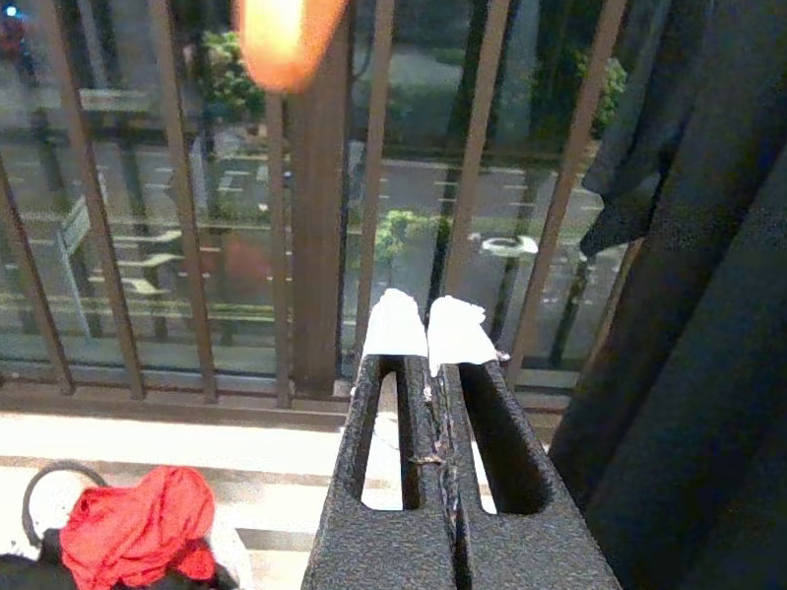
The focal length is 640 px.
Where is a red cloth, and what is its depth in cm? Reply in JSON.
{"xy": [132, 536], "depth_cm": 86.9}
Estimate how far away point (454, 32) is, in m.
0.746
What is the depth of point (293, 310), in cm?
103.2
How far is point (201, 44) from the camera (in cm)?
78.3
